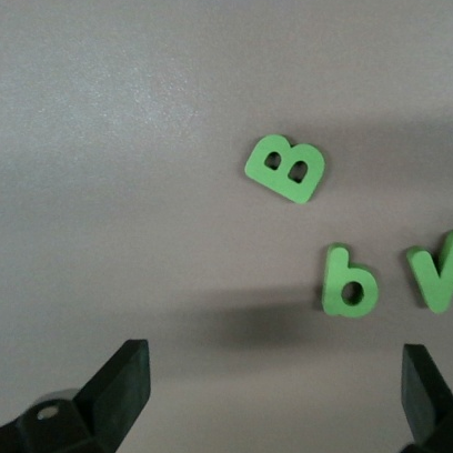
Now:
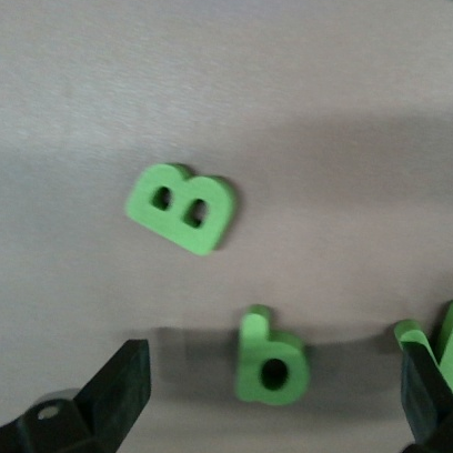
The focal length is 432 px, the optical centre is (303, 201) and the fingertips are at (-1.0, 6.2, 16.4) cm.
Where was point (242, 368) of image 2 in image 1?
[329, 290]
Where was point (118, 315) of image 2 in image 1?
[242, 250]
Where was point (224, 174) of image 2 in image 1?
[316, 143]
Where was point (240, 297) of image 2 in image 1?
[328, 235]
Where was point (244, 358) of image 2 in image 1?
[330, 282]
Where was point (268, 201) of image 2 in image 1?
[348, 164]
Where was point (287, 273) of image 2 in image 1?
[361, 217]
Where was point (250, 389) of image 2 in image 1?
[334, 305]
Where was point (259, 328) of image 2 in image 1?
[342, 259]
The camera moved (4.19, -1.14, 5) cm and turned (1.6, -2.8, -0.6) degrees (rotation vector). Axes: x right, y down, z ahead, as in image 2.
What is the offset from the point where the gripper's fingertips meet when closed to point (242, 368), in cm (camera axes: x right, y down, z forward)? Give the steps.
Match in image 1: (329, 290)
Lens distortion: small
Without the rotation = (329, 290) rotated by (-1.6, 2.8, 0.6) degrees = (349, 303)
Disparity in x = 349 - 242 = 107 px
Pixels from centre = 349 - 303 = 46 px
Depth = (focal length * move right - pixels from centre * move ahead) / disparity = (432 * 4.19 - 46 * 5) / 107 = (1810.08 - 230) / 107 = 1580.08 / 107 = 14.8 cm
Right of the camera = (x - centre x) * depth / focal length = (242 - 303) * 14.8 / 432 = -2.1 cm
Down from the camera = (y - centre y) * depth / focal length = (368 - 201) * 14.8 / 432 = 5.7 cm
From the fingertips = (right, down, depth) - fingertips = (-2.1, 5.7, 14.8) - (-1.0, 6.2, 16.4) = (-1.1, -0.5, -1.6) cm
Between the fingers? yes
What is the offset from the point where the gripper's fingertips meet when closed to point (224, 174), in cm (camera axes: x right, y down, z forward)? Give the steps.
Match in image 1: (316, 143)
Lens distortion: small
Without the rotation = (316, 143) rotated by (-1.6, 2.8, 0.6) degrees = (338, 155)
Disparity in x = 338 - 224 = 114 px
Pixels from centre = 338 - 303 = 35 px
Depth = (focal length * move right - pixels from centre * move ahead) / disparity = (432 * 4.19 - 35 * 5) / 114 = (1810.08 - 175) / 114 = 1635.08 / 114 = 14.3 cm
Right of the camera = (x - centre x) * depth / focal length = (224 - 303) * 14.3 / 432 = -2.6 cm
Down from the camera = (y - centre y) * depth / focal length = (174 - 201) * 14.3 / 432 = -0.9 cm
From the fingertips = (right, down, depth) - fingertips = (-2.6, -0.9, 14.3) - (-1.0, 6.2, 16.4) = (-1.6, -7.1, -2.1) cm
Between the fingers? no
